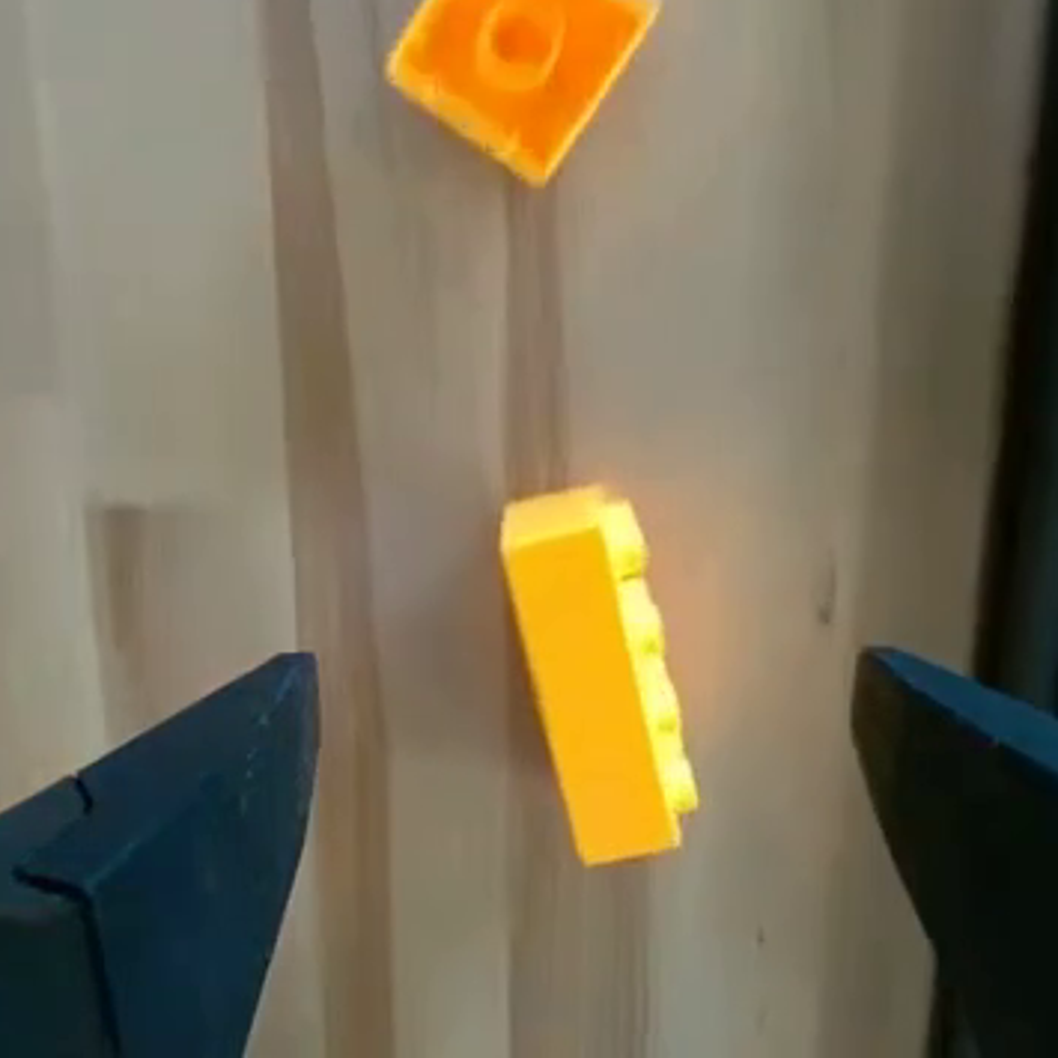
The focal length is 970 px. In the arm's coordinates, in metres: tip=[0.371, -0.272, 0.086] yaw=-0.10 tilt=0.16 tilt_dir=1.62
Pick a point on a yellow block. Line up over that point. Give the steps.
Yellow block: pixel (597, 678)
Spot straight below the gripper: (573, 570)
Offset right in the picture ≈ 0.004 m
Offset up in the picture ≈ -0.020 m
Picture right, in the arm's axes = (cos(yaw), sin(yaw)) = (cos(-0.10), sin(-0.10)) = (0.995, -0.100)
Picture up, in the arm's axes = (-sin(yaw), cos(yaw)) = (0.100, 0.995)
Move = offset right * picture right + offset up * picture up = 0.004 * (0.995, -0.100) + (-0.020) * (0.100, 0.995) = (0.002, -0.020) m
Target = tip + move = (0.371, -0.272) + (0.002, -0.020) = (0.373, -0.292) m
Distance to move = sqrt(0.002^2 + (-0.020)^2) = 0.02010 m
Lined up before moving (within 0.02 m)? 0.02010 >= 0.02, so no
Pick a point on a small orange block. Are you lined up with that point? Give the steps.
Small orange block: pixel (523, 58)
Spot straight below the gripper: (573, 570)
Offset right in the picture ≈ -0.009 m
Offset up in the picture ≈ 0.082 m
Picture right, in the arm's axes = (cos(yaw), sin(yaw)) = (cos(-0.10), sin(-0.10)) = (0.995, -0.100)
Picture up, in the arm's axes = (-sin(yaw), cos(yaw)) = (0.100, 0.995)
Move = offset right * picture right + offset up * picture up = -0.009 * (0.995, -0.100) + 0.082 * (0.100, 0.995) = (-0.001, 0.082) m
Target = tip + move = (0.371, -0.272) + (-0.001, 0.082) = (0.370, -0.190) m
Distance to move = sqrt((-0.001)^2 + 0.082^2) = 0.082 m
Lined up (within 0.02 m)? 0.082 >= 0.02, so no
